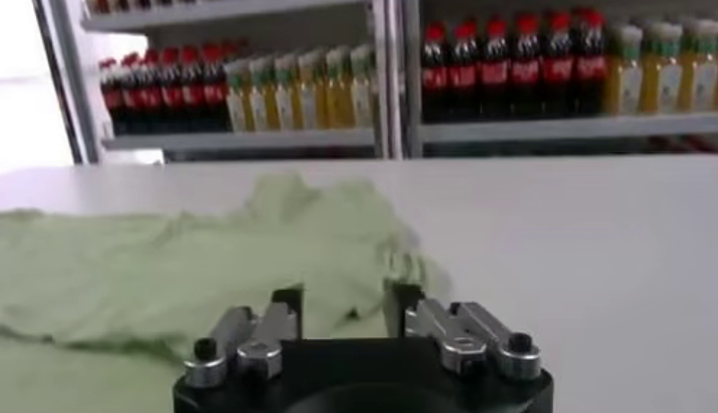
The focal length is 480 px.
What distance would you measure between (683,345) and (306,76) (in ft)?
3.606

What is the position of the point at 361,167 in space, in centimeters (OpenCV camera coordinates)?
(0.2, -5.8, 70.7)

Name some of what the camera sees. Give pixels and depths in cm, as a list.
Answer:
- shirt (129, 276): 43.8 cm

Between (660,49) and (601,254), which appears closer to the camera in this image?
(601,254)

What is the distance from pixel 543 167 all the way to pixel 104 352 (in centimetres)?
54.8

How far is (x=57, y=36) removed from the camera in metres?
2.091

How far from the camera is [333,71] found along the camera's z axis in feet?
4.103

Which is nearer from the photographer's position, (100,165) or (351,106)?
(100,165)

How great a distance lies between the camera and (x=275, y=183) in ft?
1.936

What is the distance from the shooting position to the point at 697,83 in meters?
1.065

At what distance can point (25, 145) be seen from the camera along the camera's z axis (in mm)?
2415

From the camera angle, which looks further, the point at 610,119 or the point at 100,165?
the point at 610,119

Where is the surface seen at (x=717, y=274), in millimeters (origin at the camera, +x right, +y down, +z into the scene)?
(279, 53, 387)

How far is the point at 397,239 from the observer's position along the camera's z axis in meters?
0.479

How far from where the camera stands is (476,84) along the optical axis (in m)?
1.182

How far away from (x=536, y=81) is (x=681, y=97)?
0.306 m

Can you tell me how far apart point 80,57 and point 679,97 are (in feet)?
7.541

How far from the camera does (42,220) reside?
59.0 cm
